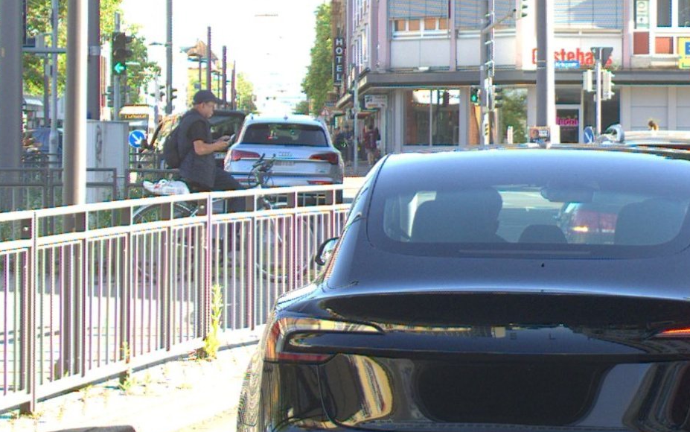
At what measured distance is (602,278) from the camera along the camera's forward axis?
7.35 meters

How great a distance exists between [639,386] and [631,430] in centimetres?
14

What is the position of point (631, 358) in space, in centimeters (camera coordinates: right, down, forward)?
(82, 40, 725)

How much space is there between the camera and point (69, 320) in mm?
11954

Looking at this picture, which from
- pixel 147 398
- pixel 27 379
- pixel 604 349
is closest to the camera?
pixel 604 349

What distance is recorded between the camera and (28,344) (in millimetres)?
11509

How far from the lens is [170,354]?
13.5 meters

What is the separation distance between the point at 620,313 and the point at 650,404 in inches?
11.0

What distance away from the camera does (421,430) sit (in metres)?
7.36

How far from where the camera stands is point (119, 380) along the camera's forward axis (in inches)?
503

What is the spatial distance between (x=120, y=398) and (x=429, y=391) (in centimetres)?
574

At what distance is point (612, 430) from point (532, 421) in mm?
228

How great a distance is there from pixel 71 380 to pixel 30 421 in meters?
0.69

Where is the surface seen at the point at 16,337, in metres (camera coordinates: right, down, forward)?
(-1.45, 0.53, 11.34)

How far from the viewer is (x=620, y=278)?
734 centimetres

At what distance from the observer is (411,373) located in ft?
23.9

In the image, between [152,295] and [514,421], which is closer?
[514,421]

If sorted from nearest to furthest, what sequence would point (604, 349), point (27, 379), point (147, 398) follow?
point (604, 349)
point (27, 379)
point (147, 398)

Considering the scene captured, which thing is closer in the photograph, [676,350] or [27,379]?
[676,350]

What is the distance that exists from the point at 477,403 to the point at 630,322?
490mm

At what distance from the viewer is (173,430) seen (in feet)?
39.4

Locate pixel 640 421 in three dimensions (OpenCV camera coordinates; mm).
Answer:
(834, 576, 7191)
